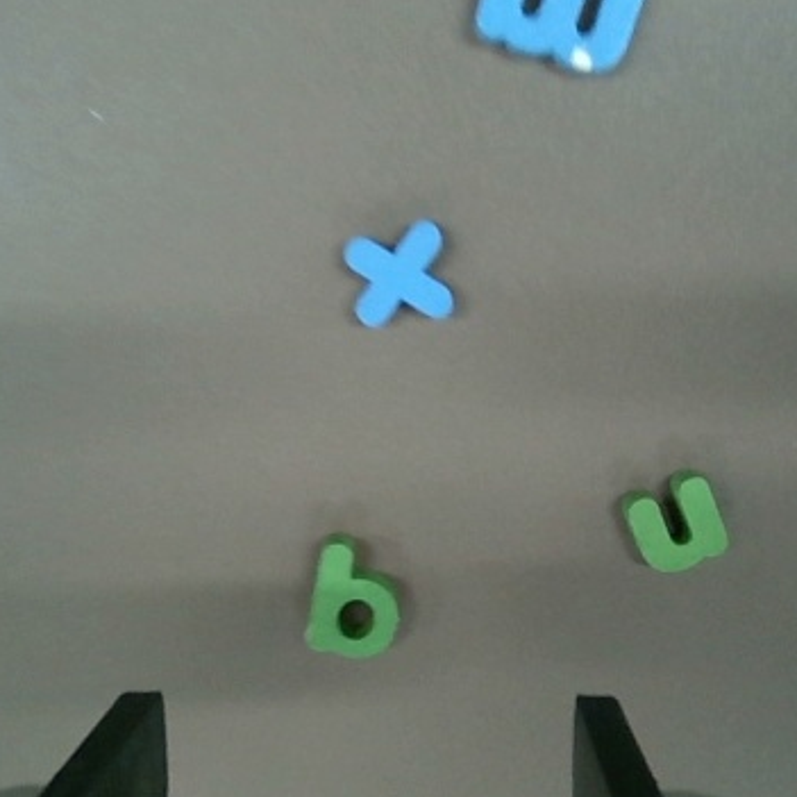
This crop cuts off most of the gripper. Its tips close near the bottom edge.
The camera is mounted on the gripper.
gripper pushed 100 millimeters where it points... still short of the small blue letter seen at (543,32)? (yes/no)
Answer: No.
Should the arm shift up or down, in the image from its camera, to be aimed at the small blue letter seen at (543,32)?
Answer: Up.
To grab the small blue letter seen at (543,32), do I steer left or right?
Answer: Right.
